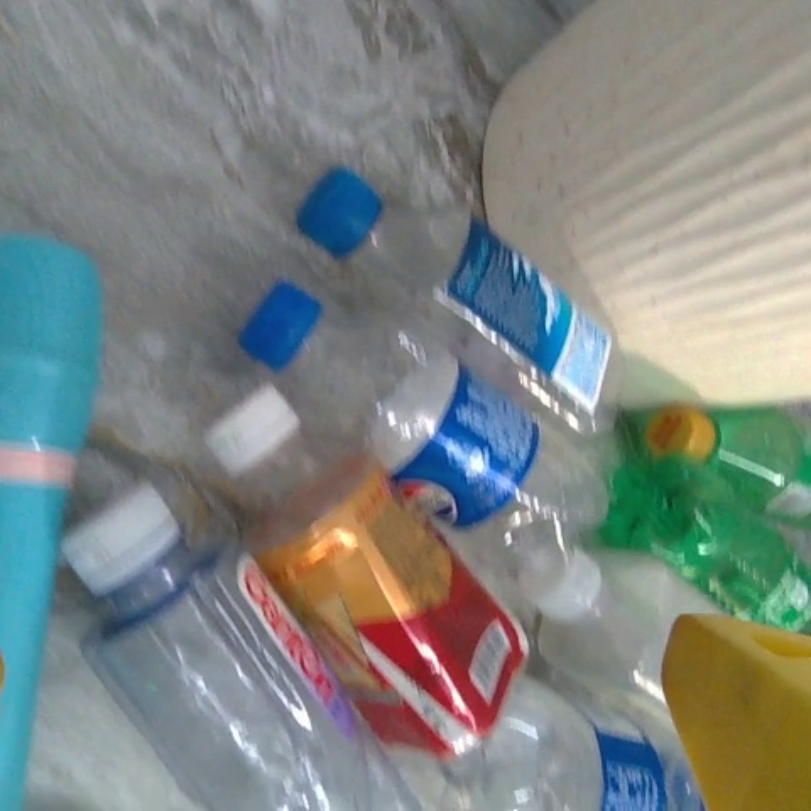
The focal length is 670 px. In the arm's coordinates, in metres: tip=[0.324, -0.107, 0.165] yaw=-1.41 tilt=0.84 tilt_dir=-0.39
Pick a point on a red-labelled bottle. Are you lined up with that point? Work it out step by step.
Red-labelled bottle: pixel (402, 636)
Where the gripper would land if lowered vertically: (132, 613)
Offset right in the picture: about 0.079 m
Offset up in the picture: about -0.008 m
Picture right, in the arm's axes = (cos(yaw), sin(yaw)) = (cos(-1.41), sin(-1.41)) = (0.160, -0.987)
Picture up, in the arm's axes = (-sin(yaw), cos(yaw)) = (0.987, 0.160)
Move = offset right * picture right + offset up * picture up = 0.079 * (0.160, -0.987) + (-0.008) * (0.987, 0.160) = (0.005, -0.079) m
New position = tip + move = (0.324, -0.107) + (0.005, -0.079) = (0.329, -0.186) m
Length of the move = sqrt(0.005^2 + (-0.079)^2) = 0.079 m
Lined up (within 0.02 m)? 0.079 >= 0.02, so no
